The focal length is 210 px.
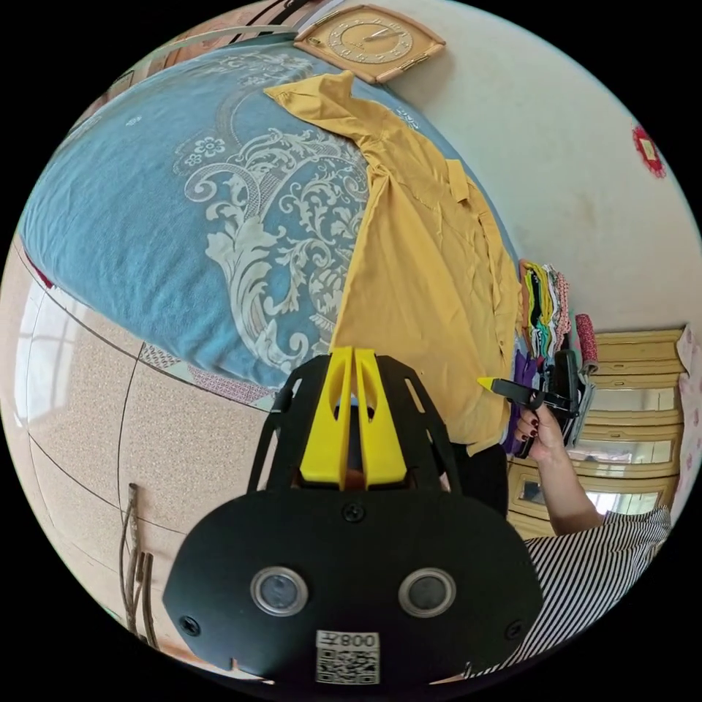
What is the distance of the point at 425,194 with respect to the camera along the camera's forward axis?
408 mm

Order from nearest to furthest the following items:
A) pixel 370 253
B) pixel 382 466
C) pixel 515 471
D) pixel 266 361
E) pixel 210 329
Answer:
pixel 382 466 < pixel 210 329 < pixel 266 361 < pixel 370 253 < pixel 515 471

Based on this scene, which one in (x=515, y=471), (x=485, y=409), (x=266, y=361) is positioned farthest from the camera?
(x=515, y=471)

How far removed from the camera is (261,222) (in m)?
0.211

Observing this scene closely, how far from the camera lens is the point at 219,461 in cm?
75.8

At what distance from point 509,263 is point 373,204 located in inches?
33.25

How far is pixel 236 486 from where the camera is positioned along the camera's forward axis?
799mm

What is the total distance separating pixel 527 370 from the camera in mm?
914

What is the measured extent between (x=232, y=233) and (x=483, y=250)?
77.5 centimetres

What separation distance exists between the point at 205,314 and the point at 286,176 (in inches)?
9.21

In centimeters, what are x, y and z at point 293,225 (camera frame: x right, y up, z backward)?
(-7.9, 17.5, -23.6)

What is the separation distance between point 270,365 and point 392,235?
0.302 m

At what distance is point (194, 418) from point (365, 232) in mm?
934

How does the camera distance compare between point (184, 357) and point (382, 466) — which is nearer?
point (382, 466)

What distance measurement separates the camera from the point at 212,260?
0.593 ft

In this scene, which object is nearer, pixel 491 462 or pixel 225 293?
pixel 225 293

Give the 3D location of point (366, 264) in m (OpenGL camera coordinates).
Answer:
(0.021, 0.137, -0.288)

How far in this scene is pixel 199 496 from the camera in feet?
2.249

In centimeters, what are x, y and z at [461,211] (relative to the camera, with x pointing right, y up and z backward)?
(36.1, 47.9, -52.5)

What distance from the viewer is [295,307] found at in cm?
23.5

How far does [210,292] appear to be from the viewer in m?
0.181

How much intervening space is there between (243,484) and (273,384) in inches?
36.56

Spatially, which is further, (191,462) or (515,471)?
(515,471)
